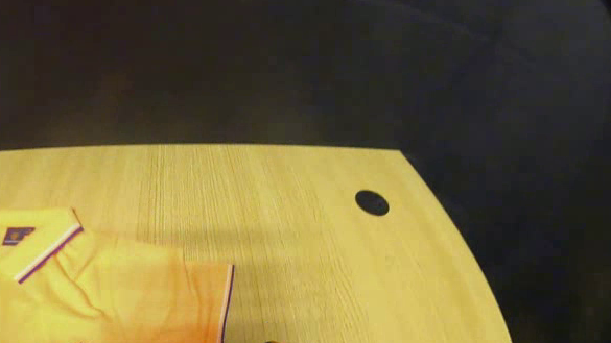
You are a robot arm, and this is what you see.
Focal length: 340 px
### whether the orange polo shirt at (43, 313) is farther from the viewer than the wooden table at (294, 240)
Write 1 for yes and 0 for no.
0

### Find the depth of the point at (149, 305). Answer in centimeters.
I'd estimate 25.6 cm.

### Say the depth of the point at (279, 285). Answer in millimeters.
318 mm or so.

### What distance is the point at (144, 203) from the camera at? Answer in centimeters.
That's 36.2 cm.

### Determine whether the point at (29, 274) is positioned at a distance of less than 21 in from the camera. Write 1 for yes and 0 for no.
1

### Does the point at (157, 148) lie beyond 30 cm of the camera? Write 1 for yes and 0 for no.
1

